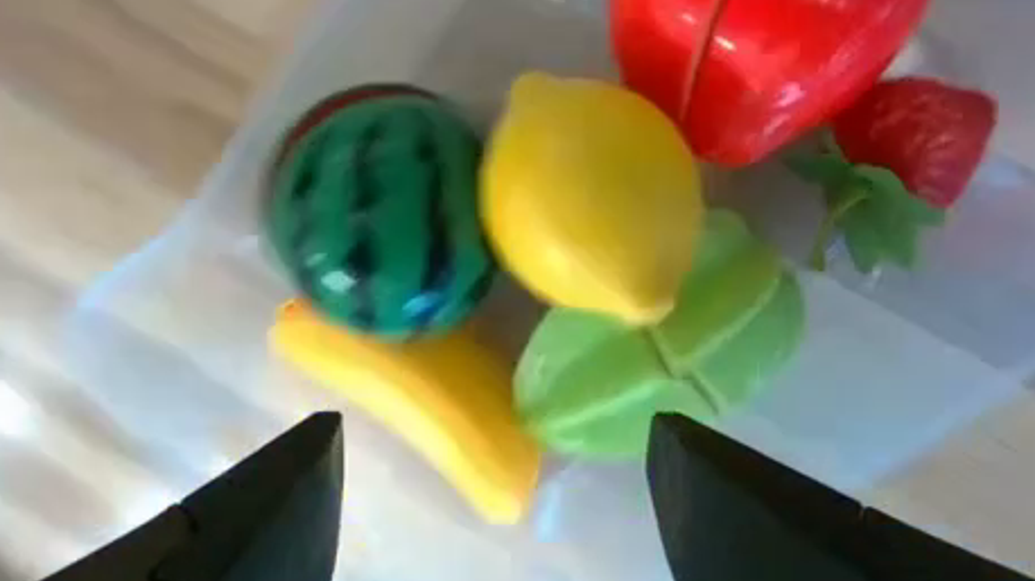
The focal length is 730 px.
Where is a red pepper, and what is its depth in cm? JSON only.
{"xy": [760, 19], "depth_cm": 12.7}
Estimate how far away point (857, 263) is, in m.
0.173
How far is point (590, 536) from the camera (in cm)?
24.0
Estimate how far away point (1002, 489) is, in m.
0.194
